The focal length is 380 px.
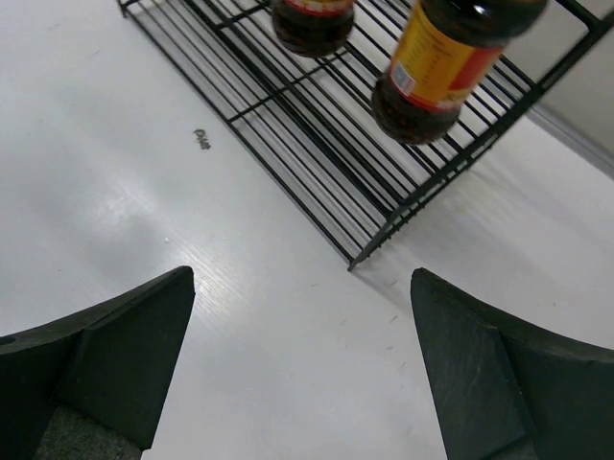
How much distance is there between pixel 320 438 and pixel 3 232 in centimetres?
36.1

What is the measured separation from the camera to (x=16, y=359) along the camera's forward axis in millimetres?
63

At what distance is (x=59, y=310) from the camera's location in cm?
34.5

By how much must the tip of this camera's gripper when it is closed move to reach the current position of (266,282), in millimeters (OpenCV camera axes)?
(-43, 36, 227)

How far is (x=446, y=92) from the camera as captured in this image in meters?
0.226

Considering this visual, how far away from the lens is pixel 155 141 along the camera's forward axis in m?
0.415

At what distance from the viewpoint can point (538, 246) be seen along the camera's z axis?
0.425 meters

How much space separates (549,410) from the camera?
0.200ft

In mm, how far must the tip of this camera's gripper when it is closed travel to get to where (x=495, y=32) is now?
152

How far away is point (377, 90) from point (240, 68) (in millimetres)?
253

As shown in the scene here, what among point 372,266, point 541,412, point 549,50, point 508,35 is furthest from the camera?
point 549,50

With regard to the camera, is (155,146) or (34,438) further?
(155,146)

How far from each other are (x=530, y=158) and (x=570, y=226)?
0.095 meters

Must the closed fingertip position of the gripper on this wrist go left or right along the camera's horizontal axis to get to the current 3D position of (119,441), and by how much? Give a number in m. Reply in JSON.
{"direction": "left", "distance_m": 0.044}

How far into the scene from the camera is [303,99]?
0.448 metres

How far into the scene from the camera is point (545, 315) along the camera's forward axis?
398mm

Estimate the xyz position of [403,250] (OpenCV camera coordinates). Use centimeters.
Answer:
(9.4, 2.5, 40.5)

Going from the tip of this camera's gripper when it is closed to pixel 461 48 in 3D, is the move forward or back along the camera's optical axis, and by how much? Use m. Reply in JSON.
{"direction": "forward", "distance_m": 0.048}

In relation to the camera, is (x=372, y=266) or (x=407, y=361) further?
(x=372, y=266)

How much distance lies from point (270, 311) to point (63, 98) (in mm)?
335

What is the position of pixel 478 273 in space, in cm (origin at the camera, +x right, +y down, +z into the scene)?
(17.6, 5.0, 40.6)

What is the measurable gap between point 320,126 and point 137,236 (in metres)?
0.235

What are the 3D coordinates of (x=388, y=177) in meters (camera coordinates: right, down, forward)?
(0.083, -0.057, 0.432)

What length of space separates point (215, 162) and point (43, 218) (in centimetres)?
17.8

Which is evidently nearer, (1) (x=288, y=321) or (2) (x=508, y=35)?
(2) (x=508, y=35)

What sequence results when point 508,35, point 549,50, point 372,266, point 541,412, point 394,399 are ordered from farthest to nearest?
1. point 549,50
2. point 372,266
3. point 394,399
4. point 508,35
5. point 541,412

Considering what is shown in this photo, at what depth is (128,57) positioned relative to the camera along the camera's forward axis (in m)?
0.448
